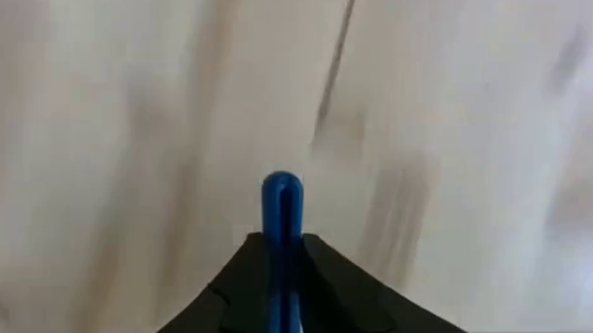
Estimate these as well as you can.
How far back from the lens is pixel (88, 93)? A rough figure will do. About 12 cm.
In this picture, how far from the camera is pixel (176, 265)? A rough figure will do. About 12 cm.
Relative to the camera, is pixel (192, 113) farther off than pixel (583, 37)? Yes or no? No.
